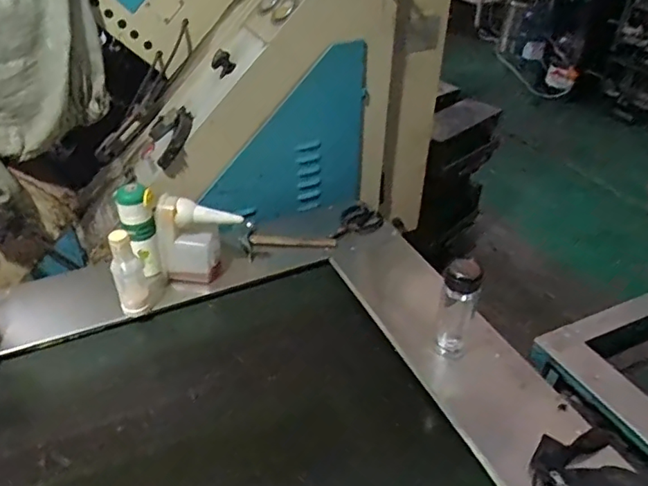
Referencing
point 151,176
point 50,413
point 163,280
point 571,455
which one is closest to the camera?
point 571,455

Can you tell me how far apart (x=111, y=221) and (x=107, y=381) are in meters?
0.436

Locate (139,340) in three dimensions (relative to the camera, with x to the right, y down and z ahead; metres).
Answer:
(-0.419, 0.222, 1.217)

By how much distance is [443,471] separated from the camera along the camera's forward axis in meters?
0.959

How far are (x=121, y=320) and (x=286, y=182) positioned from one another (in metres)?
0.625

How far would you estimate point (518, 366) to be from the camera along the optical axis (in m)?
1.100

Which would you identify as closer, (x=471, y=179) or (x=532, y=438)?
(x=532, y=438)

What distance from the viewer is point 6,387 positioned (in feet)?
3.494

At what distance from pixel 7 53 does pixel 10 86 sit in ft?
0.255

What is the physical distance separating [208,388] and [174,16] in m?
0.958

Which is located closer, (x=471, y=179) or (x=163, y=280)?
(x=163, y=280)

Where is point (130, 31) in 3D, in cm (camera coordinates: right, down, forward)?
(-50.4, -55.1, 139.5)

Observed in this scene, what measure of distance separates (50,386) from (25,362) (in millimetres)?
71

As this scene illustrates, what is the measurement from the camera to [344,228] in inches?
57.24

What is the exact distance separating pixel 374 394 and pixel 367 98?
2.564 feet

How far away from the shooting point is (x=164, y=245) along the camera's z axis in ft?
4.033

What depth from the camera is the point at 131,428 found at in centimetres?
98.3

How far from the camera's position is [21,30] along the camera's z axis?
1215mm

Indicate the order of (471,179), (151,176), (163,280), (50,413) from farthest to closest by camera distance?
1. (471,179)
2. (151,176)
3. (163,280)
4. (50,413)

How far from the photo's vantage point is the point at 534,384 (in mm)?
1081

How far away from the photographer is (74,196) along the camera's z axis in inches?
58.51

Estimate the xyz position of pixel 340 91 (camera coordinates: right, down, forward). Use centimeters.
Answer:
(4.1, -39.8, 144.4)
